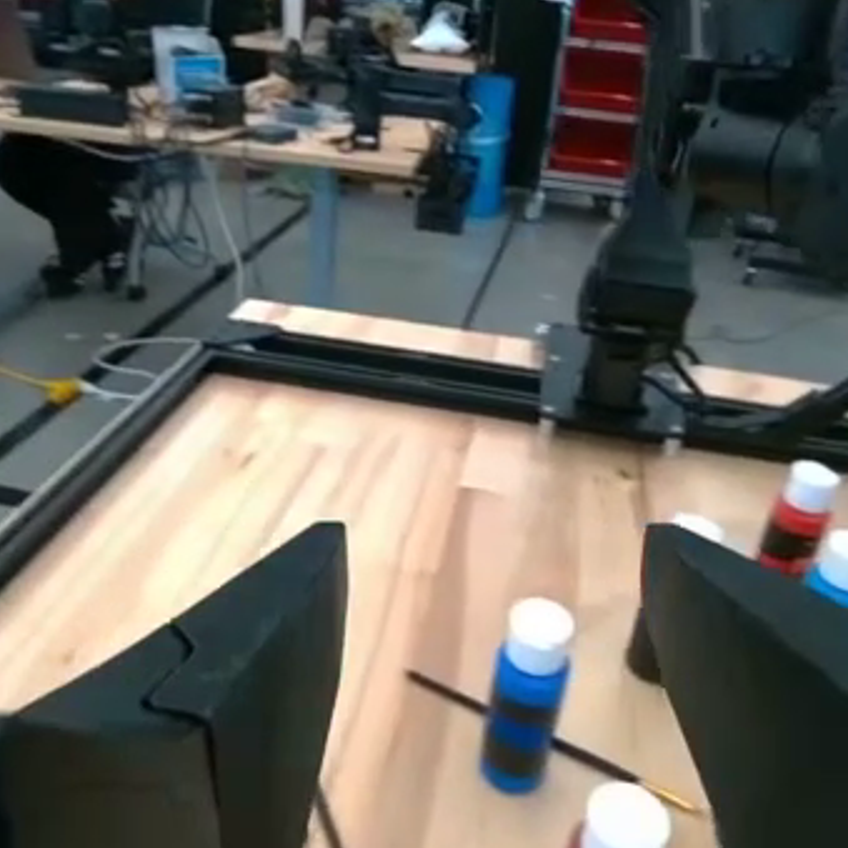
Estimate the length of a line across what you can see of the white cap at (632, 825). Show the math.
True size ≈ 2.9 cm
Opposite edges: (584, 825), (669, 825)
Size in the image = 669 − 584 = 85 px
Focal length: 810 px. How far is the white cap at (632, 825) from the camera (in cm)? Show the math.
Distance from the camera = focal length × true size / size in the image = 810 × 2.9 / 85 = 27.6 cm
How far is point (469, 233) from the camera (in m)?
4.037
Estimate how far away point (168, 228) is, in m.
3.270
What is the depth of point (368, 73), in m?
1.998
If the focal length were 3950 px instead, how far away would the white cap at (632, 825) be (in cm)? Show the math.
Distance from the camera = focal length × true size / size in the image = 3950 × 2.9 / 85 = 134.8 cm
